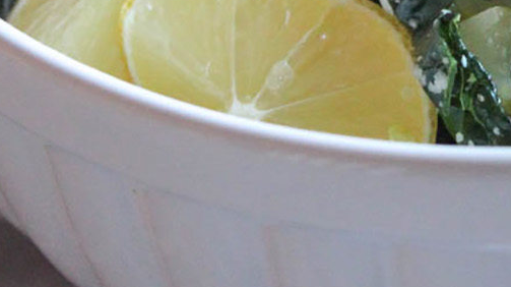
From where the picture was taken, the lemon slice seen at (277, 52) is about 361 millimetres away.
